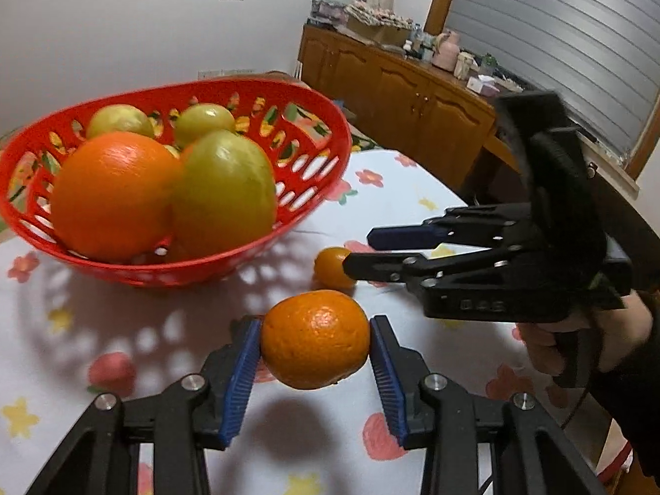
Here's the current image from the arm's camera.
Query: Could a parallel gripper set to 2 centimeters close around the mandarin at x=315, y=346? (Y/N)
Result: N
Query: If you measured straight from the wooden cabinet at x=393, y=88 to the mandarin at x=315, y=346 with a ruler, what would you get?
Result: Around 165.2 centimeters, point to point.
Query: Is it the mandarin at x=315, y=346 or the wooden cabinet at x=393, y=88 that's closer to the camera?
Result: The mandarin is in front.
